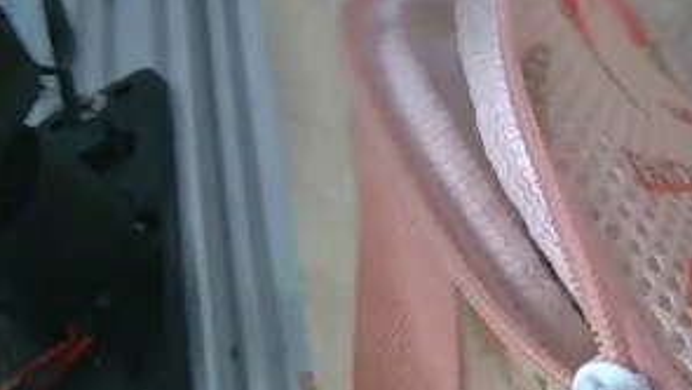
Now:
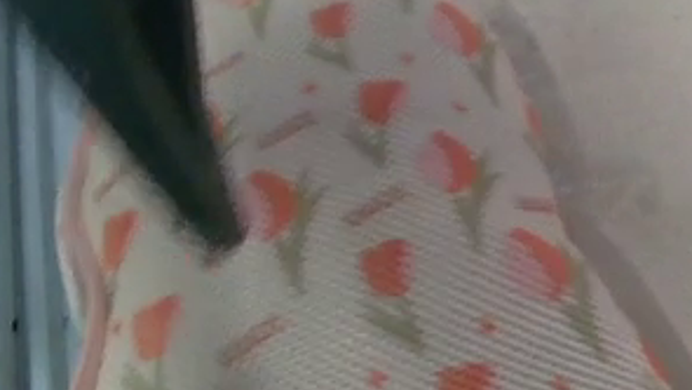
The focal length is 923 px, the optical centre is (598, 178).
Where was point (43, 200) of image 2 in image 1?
[248, 213]
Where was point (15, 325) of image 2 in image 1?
[234, 355]
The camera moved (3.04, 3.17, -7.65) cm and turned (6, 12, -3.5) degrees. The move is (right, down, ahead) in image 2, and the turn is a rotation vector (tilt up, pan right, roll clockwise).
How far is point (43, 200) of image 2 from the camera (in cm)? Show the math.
In image 1: (248, 213)
Lens distortion: too large to triangulate
Estimated depth ≈ 42.4 cm
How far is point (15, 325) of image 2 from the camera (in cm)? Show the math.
In image 1: (234, 355)
Lens distortion: too large to triangulate
Estimated depth ≈ 38.5 cm
